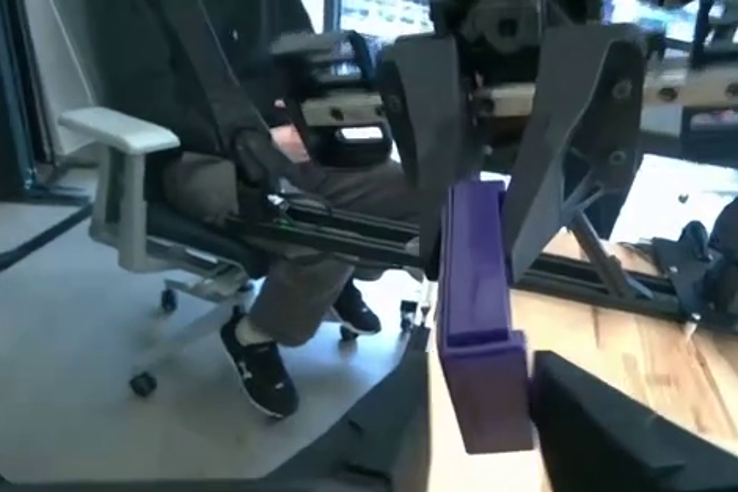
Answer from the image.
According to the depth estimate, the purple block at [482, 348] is 9.3 centimeters from the camera.
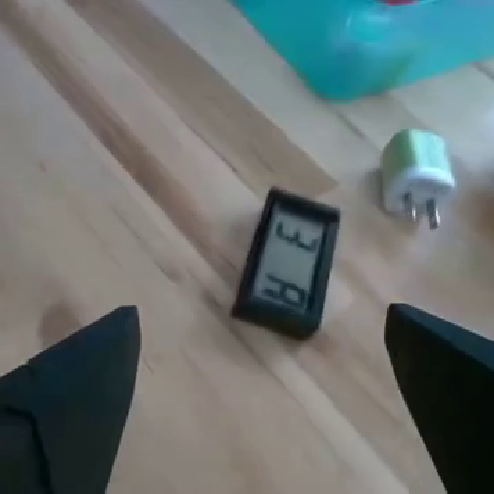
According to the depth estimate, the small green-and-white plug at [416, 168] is 21.4 centimeters from the camera.
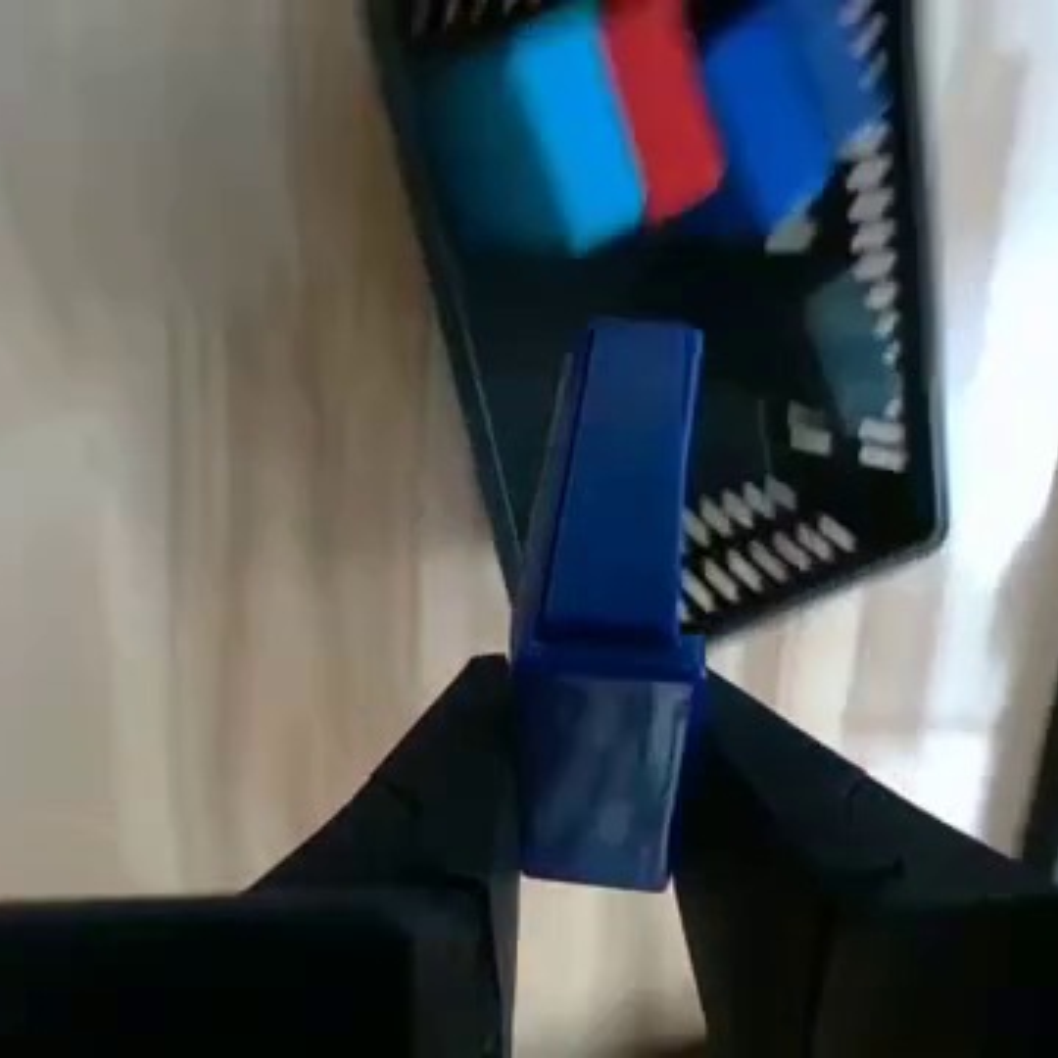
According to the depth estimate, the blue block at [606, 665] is 8.3 centimeters from the camera.
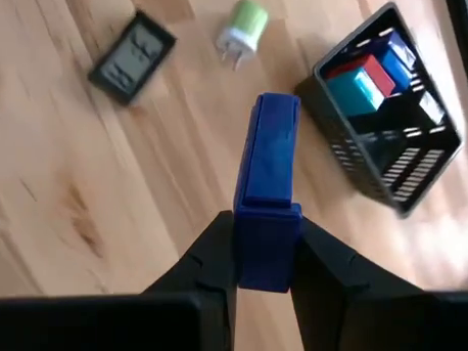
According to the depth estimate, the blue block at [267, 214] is 8.4 centimeters from the camera.
